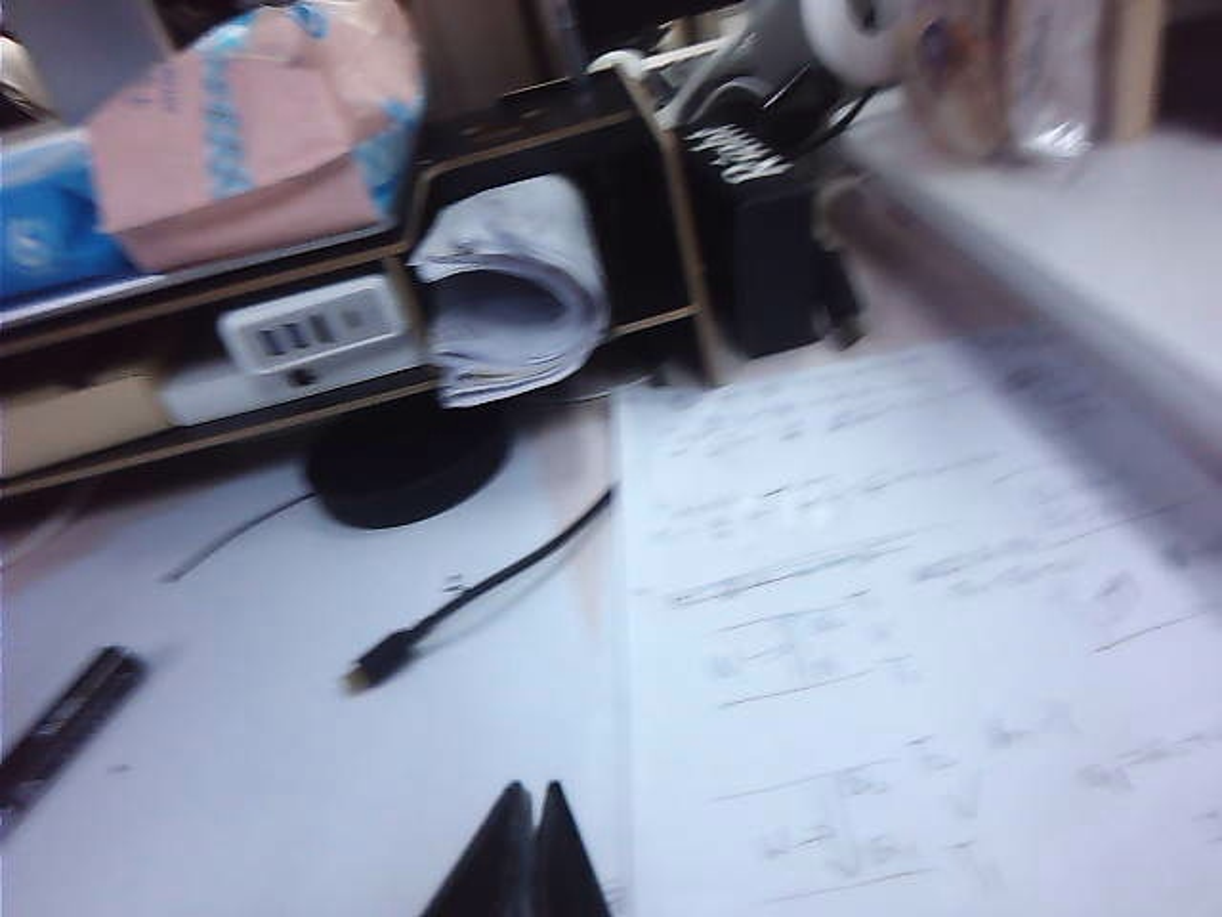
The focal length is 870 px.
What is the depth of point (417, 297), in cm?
38.9
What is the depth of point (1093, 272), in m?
0.322
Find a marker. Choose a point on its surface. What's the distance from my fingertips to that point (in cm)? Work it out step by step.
Where the fingertips would meet: at (540, 794), depth ≈ 9.6 cm
Marker: at (58, 734), depth ≈ 30.9 cm
Forward = object depth − fingertip depth = 30.9 − 9.6 = 21.3 cm
Right of the fingertips ≈ -19.1 cm
Down from the fingertips ≈ 6.2 cm
Distance = √(forward² + right² + down²) = √(21.3² + (-19.1)² + 6.2²) = 29.3 cm
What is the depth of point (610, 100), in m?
0.475
